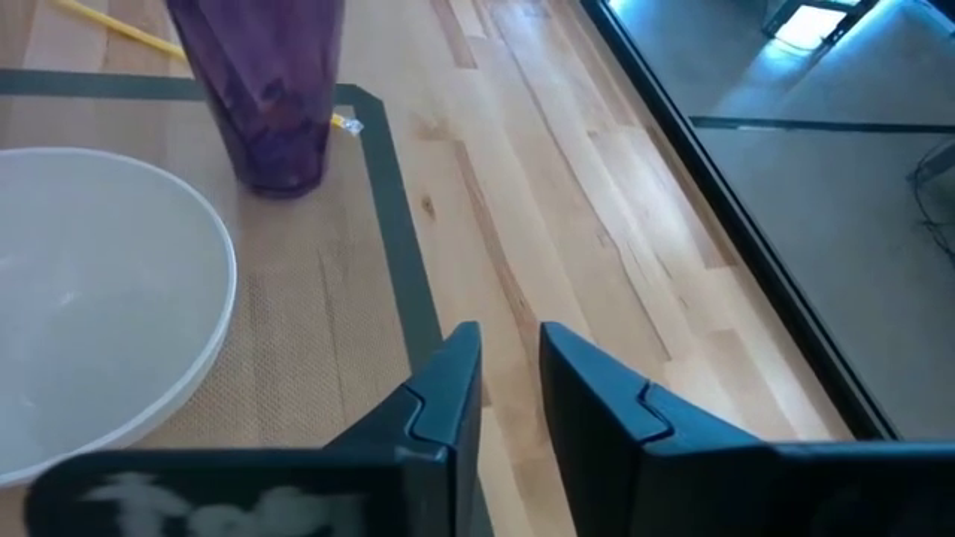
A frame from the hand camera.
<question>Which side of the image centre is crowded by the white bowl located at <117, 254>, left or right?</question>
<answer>Left.</answer>
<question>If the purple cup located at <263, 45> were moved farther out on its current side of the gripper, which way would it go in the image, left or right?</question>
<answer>Left.</answer>
